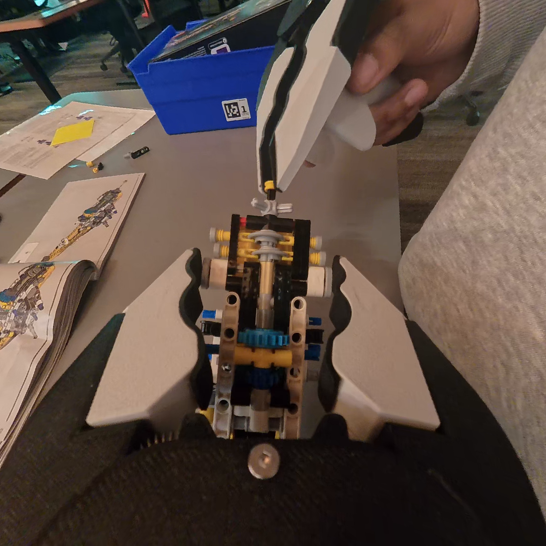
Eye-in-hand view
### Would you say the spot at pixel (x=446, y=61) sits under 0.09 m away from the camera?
nope

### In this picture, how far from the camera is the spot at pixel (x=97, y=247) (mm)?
Its depth is about 311 mm.

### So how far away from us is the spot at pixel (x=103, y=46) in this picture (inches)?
Around 156 in.

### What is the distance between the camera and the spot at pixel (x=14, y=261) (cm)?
Approximately 31 cm.

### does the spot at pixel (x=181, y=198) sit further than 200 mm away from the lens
yep

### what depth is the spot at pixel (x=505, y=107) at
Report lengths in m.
I'd estimate 0.13 m.

